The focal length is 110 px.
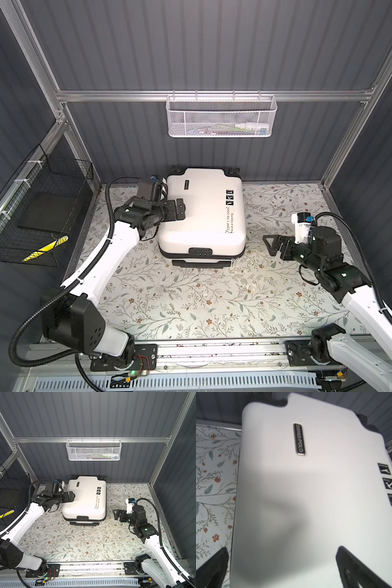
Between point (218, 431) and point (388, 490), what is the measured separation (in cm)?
47.8

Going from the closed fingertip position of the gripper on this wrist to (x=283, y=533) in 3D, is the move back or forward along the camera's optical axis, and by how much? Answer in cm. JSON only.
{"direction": "forward", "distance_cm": 2.8}

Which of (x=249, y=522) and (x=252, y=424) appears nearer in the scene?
(x=249, y=522)

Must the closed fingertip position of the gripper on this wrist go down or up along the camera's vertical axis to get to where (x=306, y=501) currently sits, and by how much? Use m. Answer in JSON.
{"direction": "up", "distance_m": 0.037}

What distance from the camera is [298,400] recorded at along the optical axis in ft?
0.659

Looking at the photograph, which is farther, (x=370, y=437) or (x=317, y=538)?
(x=370, y=437)

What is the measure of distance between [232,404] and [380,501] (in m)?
0.461

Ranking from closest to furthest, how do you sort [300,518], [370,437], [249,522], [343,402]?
1. [249,522]
2. [300,518]
3. [370,437]
4. [343,402]

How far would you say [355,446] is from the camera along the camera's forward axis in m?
0.214

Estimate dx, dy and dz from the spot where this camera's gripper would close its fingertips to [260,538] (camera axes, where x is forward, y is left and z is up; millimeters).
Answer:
(18, 24, 4)

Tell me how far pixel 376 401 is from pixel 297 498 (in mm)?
516

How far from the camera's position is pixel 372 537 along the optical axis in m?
0.163

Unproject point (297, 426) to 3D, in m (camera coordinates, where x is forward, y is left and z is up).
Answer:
(0.178, -0.005, 0.095)

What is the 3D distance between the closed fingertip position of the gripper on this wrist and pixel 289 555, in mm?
29

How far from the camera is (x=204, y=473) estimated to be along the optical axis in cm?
29.3

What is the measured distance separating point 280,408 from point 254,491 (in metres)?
0.140

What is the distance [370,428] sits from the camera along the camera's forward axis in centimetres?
25.5

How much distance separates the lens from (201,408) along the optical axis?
32.6 centimetres

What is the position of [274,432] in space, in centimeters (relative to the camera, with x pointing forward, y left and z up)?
(15.8, 2.9, 7.8)

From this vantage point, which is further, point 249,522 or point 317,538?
point 317,538

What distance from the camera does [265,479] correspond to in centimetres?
13.1

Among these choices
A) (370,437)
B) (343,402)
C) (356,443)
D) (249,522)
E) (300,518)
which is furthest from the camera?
(343,402)

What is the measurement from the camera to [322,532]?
0.456ft

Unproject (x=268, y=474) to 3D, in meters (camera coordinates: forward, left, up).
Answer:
(0.135, 0.032, 0.019)

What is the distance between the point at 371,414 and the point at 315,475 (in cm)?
50.6

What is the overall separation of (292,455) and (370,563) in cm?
16.6

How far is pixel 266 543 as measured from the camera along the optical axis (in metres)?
0.112
